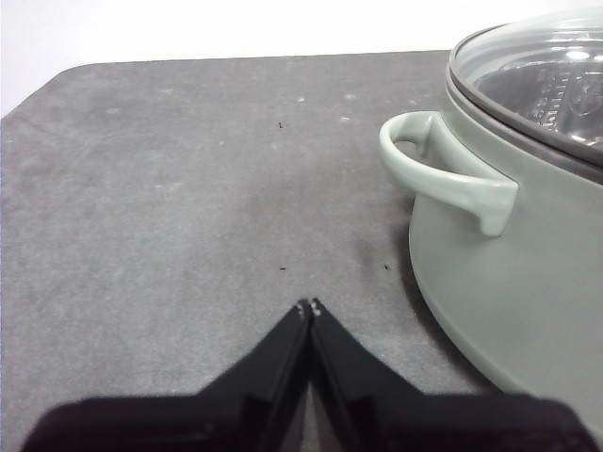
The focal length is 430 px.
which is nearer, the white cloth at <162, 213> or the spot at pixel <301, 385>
The camera can't see the white cloth from here.

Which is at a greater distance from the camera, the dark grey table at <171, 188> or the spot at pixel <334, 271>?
The dark grey table at <171, 188>

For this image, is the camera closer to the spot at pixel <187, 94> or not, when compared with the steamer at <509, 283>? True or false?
False

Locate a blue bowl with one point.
This image doesn't seem to have a blue bowl in it.

